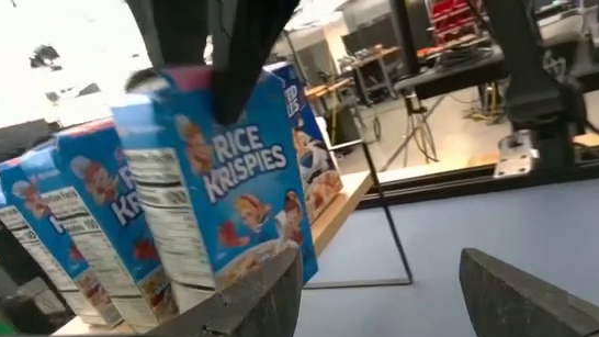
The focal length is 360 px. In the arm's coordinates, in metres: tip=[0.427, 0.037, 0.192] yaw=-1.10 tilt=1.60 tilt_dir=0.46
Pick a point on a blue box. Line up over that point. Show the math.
Blue box: pixel (23, 213)
Going straight down, the gripper lands: below the picture
Gap right in the picture ≈ -0.205 m
Gap up in the picture ≈ 0.100 m
Picture right, in the arm's axes = (cos(yaw), sin(yaw)) = (cos(-1.10), sin(-1.10)) = (0.454, -0.891)
Picture up, in the arm's axes = (-sin(yaw), cos(yaw)) = (0.891, 0.454)
Move = gap right × picture right + gap up × picture up = -0.205 × (0.454, -0.891) + 0.100 × (0.891, 0.454) = (-0.004, 0.228) m
New position = tip + move = (0.427, 0.037) + (-0.004, 0.228) = (0.423, 0.265) m
Length of the move = √((-0.004)² + 0.228²) = 0.228 m
Lined up before moving (within 0.02 m)? 0.228 ≥ 0.02, so no
